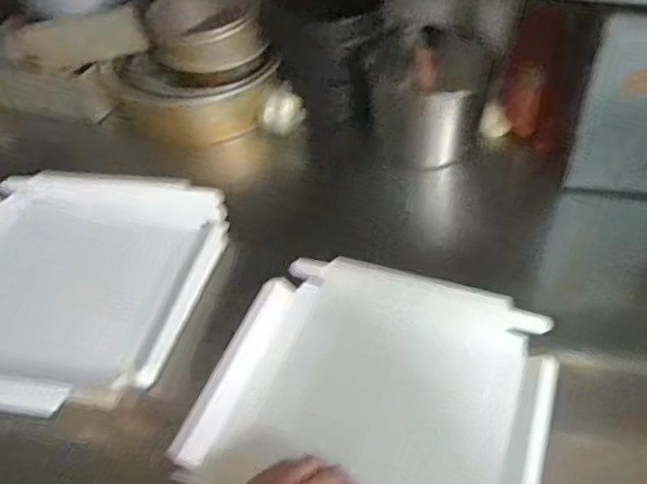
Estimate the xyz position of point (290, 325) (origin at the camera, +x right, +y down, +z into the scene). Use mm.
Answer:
(-32, 94, 658)

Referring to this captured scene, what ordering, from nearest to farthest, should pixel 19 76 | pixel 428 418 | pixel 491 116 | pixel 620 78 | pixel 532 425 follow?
pixel 532 425 < pixel 428 418 < pixel 620 78 < pixel 491 116 < pixel 19 76

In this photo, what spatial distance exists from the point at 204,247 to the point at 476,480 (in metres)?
0.411

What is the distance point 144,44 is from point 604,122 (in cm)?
67.0

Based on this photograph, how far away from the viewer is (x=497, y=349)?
2.022 feet

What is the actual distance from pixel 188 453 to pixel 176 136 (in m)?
0.549

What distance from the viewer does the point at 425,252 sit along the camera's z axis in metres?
0.977

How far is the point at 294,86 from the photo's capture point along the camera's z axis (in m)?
0.941

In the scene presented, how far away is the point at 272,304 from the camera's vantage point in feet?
2.176

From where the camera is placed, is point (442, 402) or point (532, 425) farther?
point (442, 402)

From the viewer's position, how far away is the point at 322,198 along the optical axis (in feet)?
3.272

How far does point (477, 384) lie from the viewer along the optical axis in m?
0.602

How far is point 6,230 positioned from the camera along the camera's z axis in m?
0.795

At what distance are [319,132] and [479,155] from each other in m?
0.258

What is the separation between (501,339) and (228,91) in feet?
1.770

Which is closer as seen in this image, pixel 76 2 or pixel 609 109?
pixel 609 109

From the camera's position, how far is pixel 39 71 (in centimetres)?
96.4

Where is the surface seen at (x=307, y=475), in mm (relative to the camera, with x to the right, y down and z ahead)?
(-10, 197, 488)

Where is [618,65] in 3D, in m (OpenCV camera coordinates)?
(0.347, -0.206, 0.657)

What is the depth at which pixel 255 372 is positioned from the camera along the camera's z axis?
625 millimetres

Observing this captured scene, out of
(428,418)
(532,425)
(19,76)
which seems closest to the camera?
(532,425)

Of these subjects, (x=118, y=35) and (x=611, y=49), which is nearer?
(x=611, y=49)

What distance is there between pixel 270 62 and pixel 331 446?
0.595 metres
